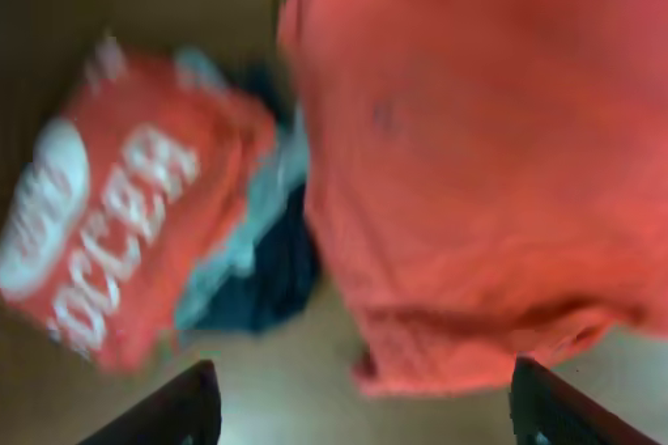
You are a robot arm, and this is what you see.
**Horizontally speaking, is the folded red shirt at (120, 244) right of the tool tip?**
nope

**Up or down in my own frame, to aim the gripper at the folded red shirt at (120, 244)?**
down

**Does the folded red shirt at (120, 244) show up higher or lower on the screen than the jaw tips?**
higher

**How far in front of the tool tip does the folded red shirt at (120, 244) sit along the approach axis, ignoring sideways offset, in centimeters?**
around 23.2 centimeters

